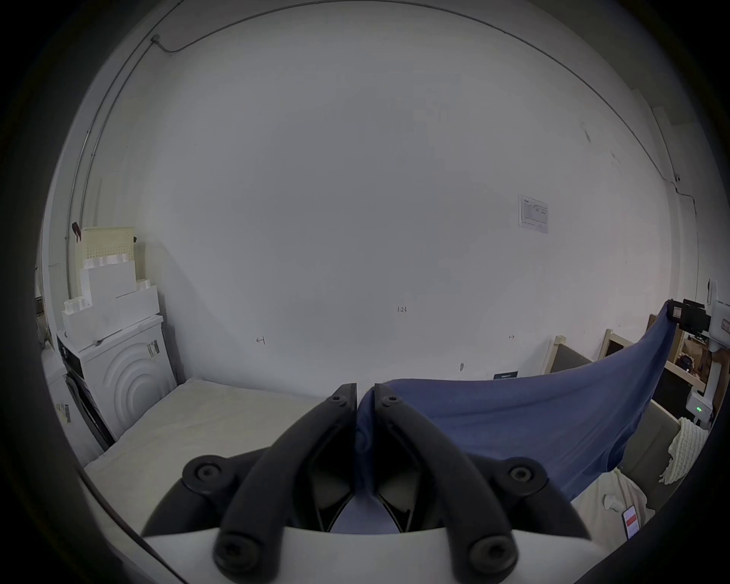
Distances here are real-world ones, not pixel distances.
measured distance the point at (219,408) to the point at (347,121): 1382 mm
depth of the point at (238,185): 799 mm
the point at (430,182) camera range: 801 mm
the point at (430,182)–the point at (238,270) distance: 930 mm
camera-to-point at (550,226) distance: 819 mm
range to the point at (238,270): 874 mm
depth reading for the point at (219,408): 719 mm
dist the point at (182,217) to the point at (550,226): 1939 mm
